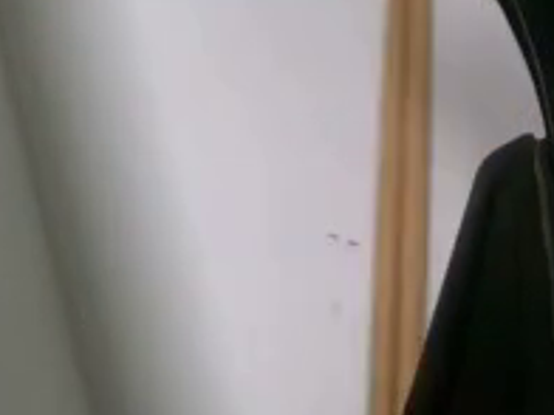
How distant is the spot at pixel (448, 40) from the spot at pixel (148, 167)? Give it in inches. Leave out the unit.
3
Not the pixel distance, the real one: how far is the spot at pixel (32, 7) from the spot at pixel (139, 204)? Give it in inches. Leave out the unit.
2
Range to the spot at pixel (77, 91)? Give it in inches. Leave out the unit.
10
